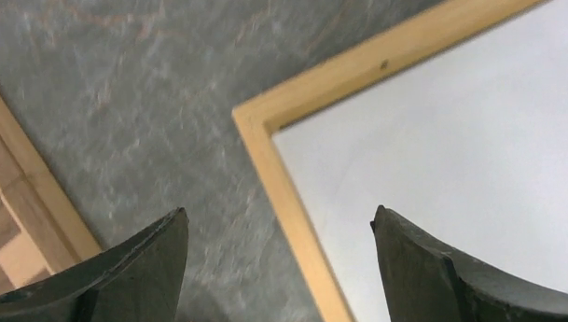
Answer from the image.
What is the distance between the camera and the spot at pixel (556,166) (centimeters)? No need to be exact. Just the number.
22
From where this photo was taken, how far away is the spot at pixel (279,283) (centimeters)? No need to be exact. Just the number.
26
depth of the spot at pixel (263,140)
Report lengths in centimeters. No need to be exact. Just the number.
25
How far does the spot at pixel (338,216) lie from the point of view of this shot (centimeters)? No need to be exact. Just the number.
25
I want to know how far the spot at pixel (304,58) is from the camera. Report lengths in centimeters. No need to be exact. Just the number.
25
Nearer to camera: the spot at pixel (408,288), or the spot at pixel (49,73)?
spot at pixel (408,288)
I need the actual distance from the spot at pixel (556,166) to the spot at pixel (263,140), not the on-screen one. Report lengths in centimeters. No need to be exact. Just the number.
17
